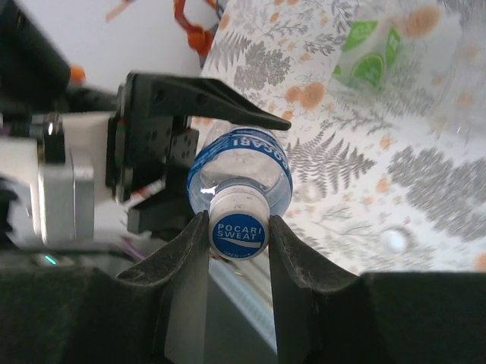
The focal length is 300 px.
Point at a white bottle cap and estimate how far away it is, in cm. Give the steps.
Pixel: (238, 210)
Endpoints: (209, 222), (268, 222)
Apparent span = 268 − 209 = 59 px
True span ≈ 2.6 cm
Depth = focal length × true span ÷ apparent span = 300 × 2.6 ÷ 59 = 13.2 cm
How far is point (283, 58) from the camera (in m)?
0.555
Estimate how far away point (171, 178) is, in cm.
24.7
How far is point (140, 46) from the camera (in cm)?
70.8
